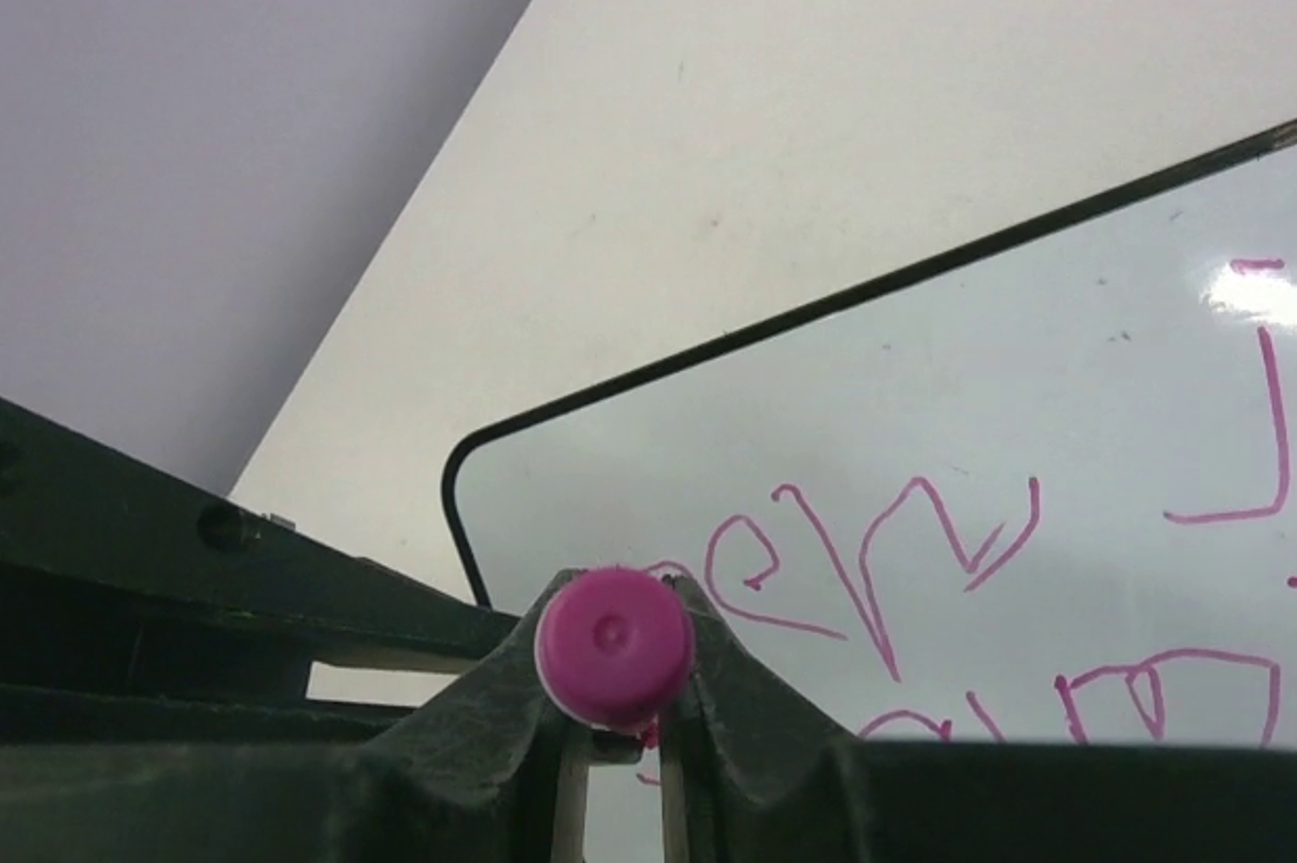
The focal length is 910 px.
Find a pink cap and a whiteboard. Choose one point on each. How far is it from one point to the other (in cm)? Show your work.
Pink cap: at (612, 631), depth ≈ 9.8 cm
Whiteboard: at (1082, 491), depth ≈ 24.6 cm
Gap across the image ≈ 12.3 cm
Depth gap = 24.6 − 9.8 = 14.8 cm
Total distance = √(gap across the image² + depth gap²) = √(12.3² + 14.8²) = 19.2 cm
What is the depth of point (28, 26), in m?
0.55
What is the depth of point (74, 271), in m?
0.62
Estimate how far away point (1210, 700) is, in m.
0.24
